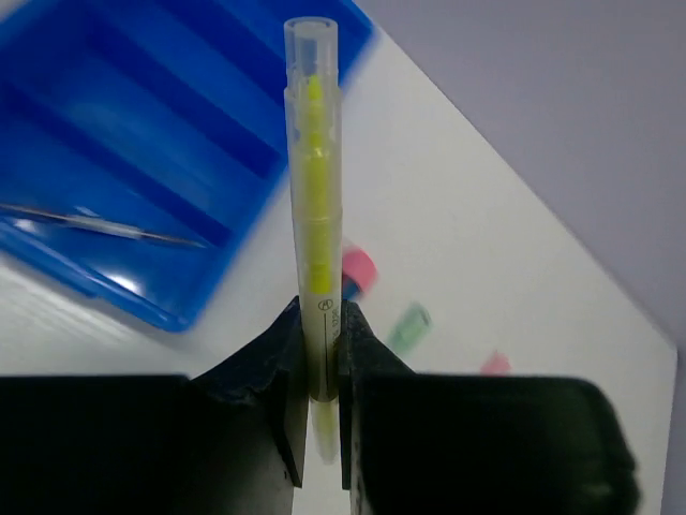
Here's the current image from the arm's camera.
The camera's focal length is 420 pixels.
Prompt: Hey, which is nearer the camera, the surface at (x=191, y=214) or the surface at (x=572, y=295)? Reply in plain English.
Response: The surface at (x=191, y=214), it seems.

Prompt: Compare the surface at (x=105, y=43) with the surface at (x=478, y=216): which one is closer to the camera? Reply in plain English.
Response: The surface at (x=105, y=43) is closer.

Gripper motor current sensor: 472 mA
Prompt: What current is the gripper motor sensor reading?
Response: 472 mA

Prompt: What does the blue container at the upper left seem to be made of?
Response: Plastic

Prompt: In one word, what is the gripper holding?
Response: Pen

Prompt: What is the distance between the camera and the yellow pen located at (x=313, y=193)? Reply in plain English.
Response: 8.6cm, roughly.

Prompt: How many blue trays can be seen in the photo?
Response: One

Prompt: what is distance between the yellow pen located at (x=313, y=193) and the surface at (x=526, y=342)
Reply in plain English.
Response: Approximately 57.7cm.

